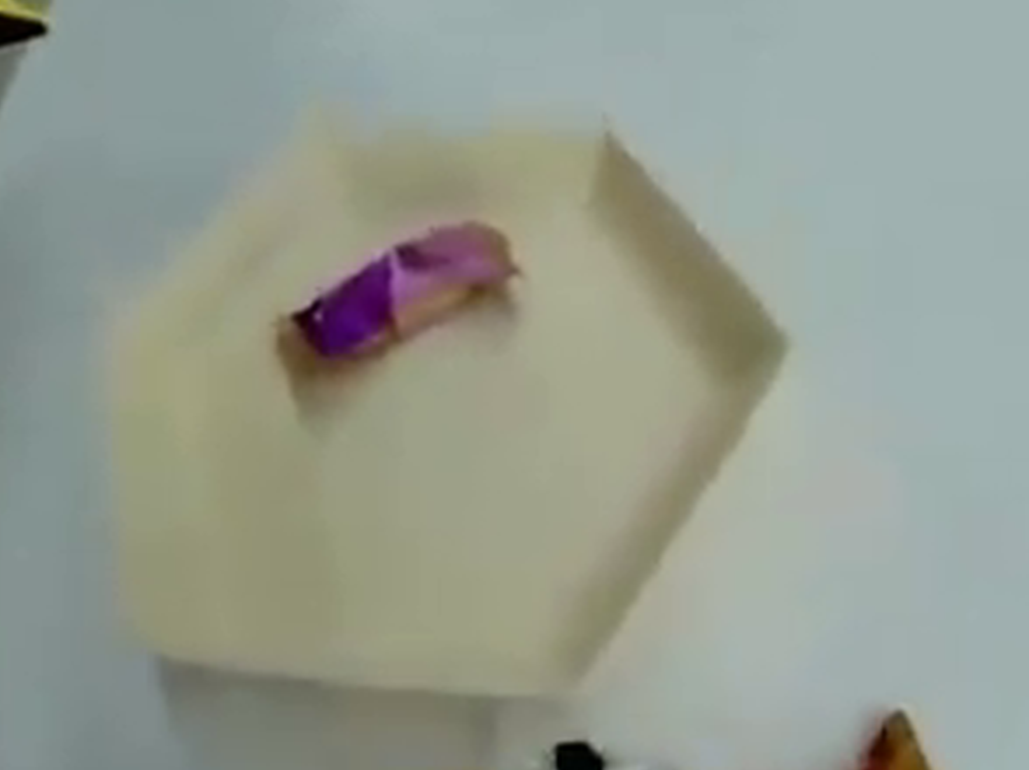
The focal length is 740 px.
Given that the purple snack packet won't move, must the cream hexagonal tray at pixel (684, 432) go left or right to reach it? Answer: Left
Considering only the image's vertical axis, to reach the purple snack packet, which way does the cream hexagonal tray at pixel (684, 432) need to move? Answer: Up
